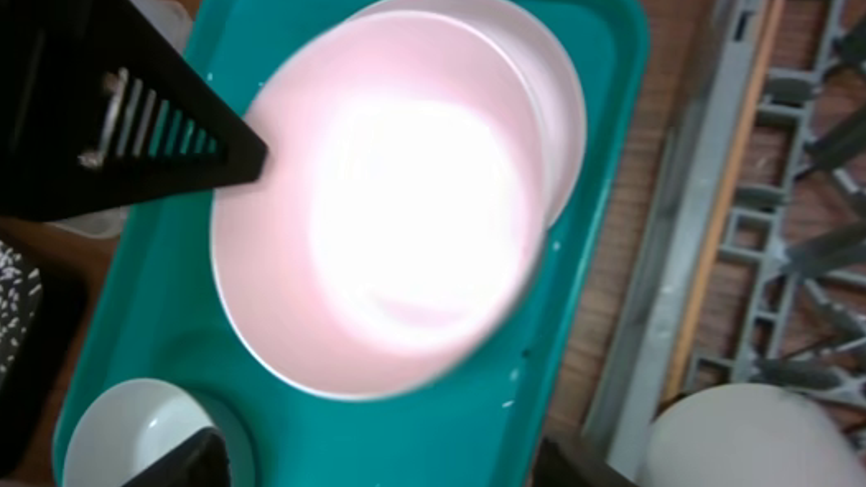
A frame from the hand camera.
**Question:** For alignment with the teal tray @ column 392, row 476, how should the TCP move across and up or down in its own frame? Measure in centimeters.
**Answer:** right 0.7 centimeters; down 16.5 centimeters

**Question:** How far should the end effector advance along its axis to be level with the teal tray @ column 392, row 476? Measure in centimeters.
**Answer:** about 15.4 centimeters

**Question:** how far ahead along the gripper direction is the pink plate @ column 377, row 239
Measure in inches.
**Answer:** about 5.0 inches

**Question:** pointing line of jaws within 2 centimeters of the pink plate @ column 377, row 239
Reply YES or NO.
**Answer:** YES

